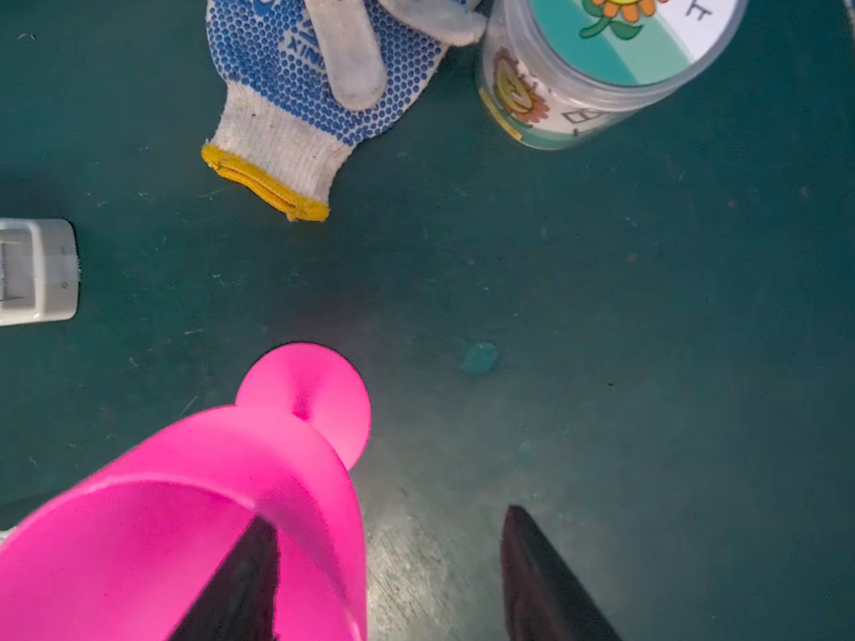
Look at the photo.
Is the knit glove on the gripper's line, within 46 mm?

no

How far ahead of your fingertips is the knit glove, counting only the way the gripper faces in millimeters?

192 mm

